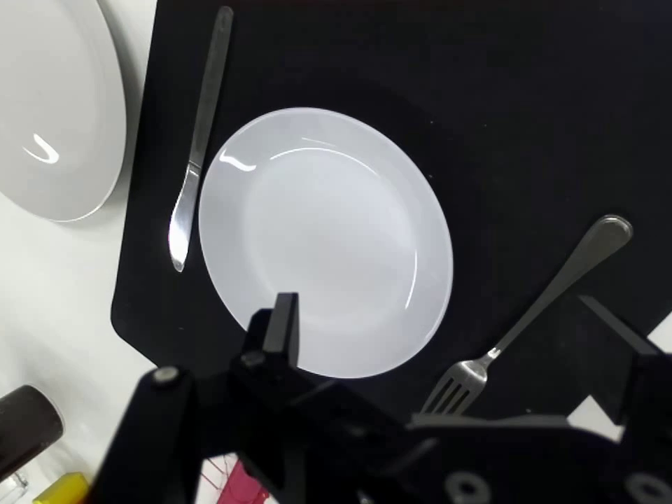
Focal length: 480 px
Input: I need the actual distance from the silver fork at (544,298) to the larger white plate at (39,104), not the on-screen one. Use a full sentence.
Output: Going straight from the silver fork at (544,298) to the larger white plate at (39,104) covers 17.0 inches.
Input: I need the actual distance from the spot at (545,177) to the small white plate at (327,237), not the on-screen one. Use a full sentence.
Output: Going straight from the spot at (545,177) to the small white plate at (327,237) covers 5.6 inches.
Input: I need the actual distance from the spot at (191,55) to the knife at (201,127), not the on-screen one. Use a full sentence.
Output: Going straight from the spot at (191,55) to the knife at (201,127) covers 1.9 inches.
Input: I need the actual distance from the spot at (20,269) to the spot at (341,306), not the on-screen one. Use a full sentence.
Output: Going straight from the spot at (20,269) to the spot at (341,306) covers 16.1 inches.
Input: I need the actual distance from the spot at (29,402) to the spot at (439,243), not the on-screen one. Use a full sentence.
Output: Going straight from the spot at (29,402) to the spot at (439,243) covers 22.7 inches.
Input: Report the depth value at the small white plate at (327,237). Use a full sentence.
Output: The small white plate at (327,237) lies at roughly 13.0 inches from the camera.
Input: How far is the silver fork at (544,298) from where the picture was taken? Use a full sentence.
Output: Judging by eye, the silver fork at (544,298) is 11.0 inches from the camera.
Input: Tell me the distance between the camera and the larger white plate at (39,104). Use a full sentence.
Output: The camera is separated from the larger white plate at (39,104) by 16.3 inches.
